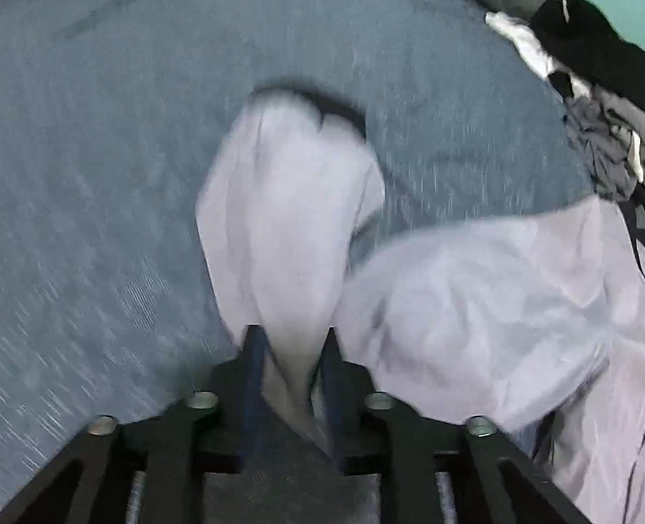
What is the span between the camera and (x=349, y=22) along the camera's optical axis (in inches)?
12.53

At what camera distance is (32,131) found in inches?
6.60

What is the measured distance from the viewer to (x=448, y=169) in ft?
0.82

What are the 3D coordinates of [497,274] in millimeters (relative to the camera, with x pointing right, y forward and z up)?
(94, 166, -7)

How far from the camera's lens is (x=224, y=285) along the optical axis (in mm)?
145

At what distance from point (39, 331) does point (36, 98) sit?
196mm

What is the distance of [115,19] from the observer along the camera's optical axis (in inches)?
9.39

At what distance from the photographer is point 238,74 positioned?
0.24m

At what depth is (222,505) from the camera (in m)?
0.13

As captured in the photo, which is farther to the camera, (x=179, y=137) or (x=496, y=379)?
(x=179, y=137)

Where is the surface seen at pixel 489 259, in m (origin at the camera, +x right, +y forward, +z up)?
(0.094, 0.175, 0.001)

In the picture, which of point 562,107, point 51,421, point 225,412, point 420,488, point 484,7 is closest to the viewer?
point 420,488

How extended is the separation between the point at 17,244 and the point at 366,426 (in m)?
0.21

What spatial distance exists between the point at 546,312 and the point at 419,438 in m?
0.14

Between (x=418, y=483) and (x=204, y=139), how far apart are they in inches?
8.52

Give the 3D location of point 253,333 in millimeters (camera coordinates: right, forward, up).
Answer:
(-22, 107, -23)

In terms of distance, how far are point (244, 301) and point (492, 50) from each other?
0.52 meters

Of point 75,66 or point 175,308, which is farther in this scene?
point 75,66

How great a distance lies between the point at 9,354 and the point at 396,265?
0.21 metres

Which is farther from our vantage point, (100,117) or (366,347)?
(100,117)

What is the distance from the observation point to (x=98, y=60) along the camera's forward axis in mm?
210

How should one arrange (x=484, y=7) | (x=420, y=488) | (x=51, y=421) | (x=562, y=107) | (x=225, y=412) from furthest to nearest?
(x=484, y=7), (x=562, y=107), (x=51, y=421), (x=225, y=412), (x=420, y=488)

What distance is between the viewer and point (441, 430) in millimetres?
73
